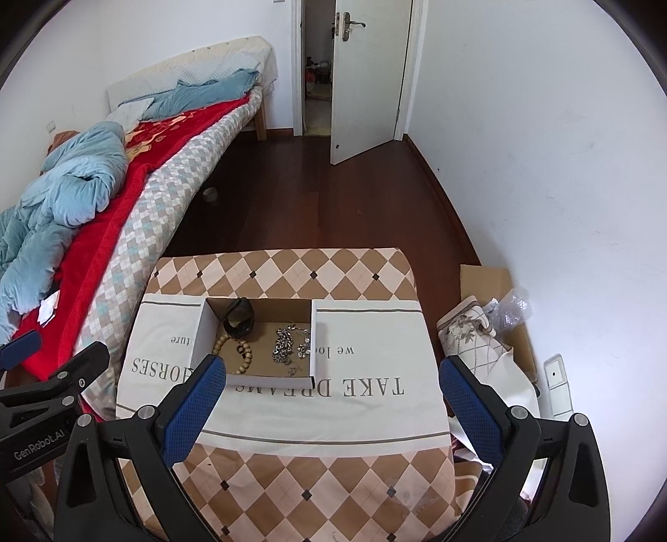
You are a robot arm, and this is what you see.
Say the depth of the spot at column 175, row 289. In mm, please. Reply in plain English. In this image, the depth of the spot at column 175, row 289 is roughly 467 mm.
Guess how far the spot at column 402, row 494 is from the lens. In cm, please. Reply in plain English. The estimated depth of the spot at column 402, row 494 from the camera is 27.1 cm.
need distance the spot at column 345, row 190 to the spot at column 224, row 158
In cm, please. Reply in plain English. As the crow flies, the spot at column 345, row 190 to the spot at column 224, row 158 is 104.4 cm.
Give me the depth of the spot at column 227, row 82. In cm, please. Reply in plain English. The estimated depth of the spot at column 227, row 82 from the camera is 123.9 cm.
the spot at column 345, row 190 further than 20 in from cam yes
